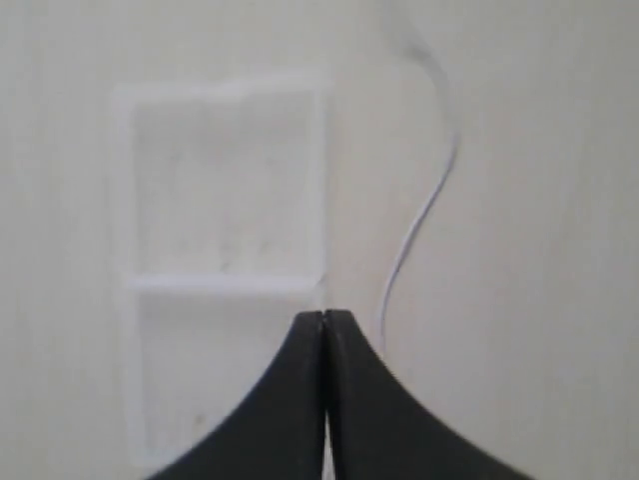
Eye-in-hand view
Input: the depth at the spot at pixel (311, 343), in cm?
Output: 10 centimeters or so.
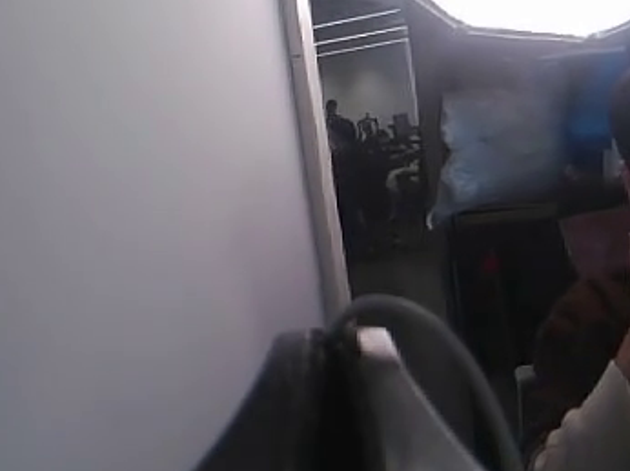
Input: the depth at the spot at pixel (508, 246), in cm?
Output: 275 centimeters or so.
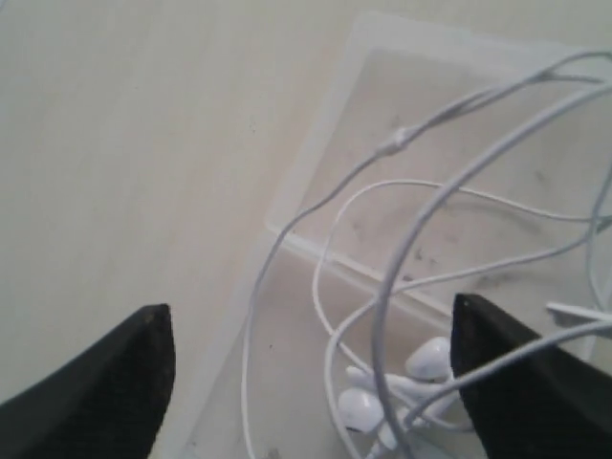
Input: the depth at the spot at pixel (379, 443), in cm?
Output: 16 centimeters or so.
